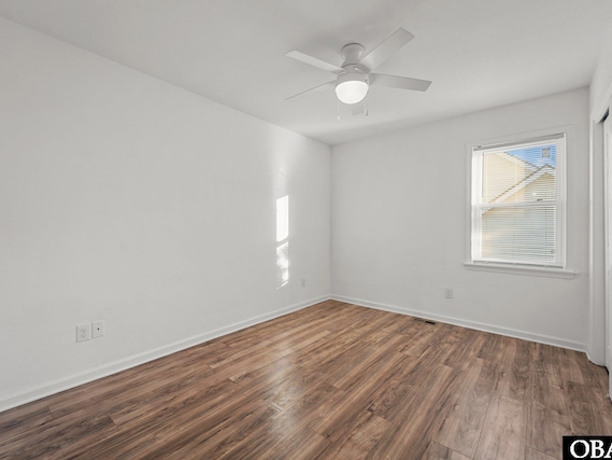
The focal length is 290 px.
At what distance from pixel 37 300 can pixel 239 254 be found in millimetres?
1802

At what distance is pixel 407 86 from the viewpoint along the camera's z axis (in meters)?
2.29

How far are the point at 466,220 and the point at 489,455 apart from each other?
8.56 feet

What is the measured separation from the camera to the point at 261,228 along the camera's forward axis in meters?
3.71

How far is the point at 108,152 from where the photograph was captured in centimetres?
236

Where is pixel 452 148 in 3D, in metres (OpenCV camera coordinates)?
(1.81, -1.02, 3.70)

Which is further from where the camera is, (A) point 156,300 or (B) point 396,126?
(B) point 396,126

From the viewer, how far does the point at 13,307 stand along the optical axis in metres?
1.92

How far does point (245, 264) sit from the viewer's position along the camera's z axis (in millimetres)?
3503

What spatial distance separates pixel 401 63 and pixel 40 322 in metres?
3.38

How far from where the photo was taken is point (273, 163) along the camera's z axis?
3895 mm

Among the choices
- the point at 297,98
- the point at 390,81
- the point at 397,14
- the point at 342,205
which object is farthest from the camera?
the point at 342,205

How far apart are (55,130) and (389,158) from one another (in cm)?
371

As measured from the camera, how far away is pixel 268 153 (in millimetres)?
3819

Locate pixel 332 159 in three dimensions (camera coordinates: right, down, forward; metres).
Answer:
(0.44, -1.16, 4.90)

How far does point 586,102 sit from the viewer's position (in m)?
2.92

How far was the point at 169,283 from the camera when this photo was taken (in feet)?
9.09

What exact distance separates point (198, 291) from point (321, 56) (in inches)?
96.4

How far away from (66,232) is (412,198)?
3.76 metres

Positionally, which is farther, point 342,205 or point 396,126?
point 342,205

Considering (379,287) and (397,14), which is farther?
(379,287)

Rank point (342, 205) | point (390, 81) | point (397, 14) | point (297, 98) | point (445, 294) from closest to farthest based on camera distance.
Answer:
point (397, 14), point (390, 81), point (297, 98), point (445, 294), point (342, 205)

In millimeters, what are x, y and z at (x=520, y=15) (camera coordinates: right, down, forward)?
(1380, -1382, 1937)
